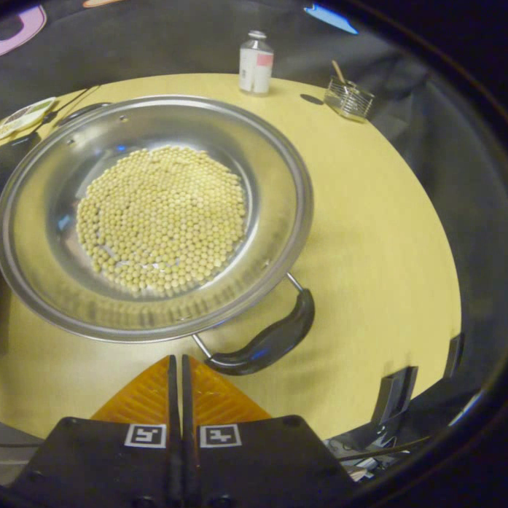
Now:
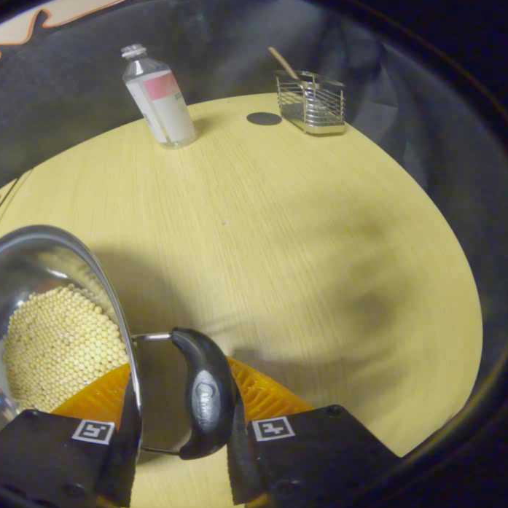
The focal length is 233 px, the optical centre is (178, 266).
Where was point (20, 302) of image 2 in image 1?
[125, 155]
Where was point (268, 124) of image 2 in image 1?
[314, 103]
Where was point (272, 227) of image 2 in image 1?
[323, 151]
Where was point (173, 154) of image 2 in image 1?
[252, 100]
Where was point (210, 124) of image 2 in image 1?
[275, 90]
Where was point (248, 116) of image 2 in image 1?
[300, 94]
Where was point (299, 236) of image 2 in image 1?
[338, 159]
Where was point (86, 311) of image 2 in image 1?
[207, 162]
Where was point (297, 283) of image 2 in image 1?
[340, 178]
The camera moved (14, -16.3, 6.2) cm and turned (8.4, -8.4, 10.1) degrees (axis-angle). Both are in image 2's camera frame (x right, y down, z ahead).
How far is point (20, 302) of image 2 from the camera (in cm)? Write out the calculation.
Match in image 1: (125, 155)
Lens distortion: too large to triangulate
Depth ≈ 23.6 cm
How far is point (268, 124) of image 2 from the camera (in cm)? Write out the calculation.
Match in image 1: (314, 103)
Lens distortion: too large to triangulate
Depth ≈ 28.4 cm
